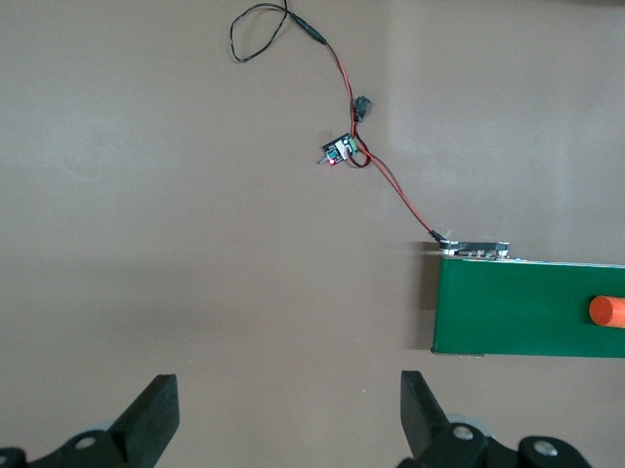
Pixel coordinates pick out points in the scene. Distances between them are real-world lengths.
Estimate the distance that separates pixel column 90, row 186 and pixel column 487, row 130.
Straight line: 659 mm.

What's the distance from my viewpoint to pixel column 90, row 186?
Maybe 608 mm.

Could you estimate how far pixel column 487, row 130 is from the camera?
Around 627 mm.

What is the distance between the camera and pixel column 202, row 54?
595 mm, roughly.

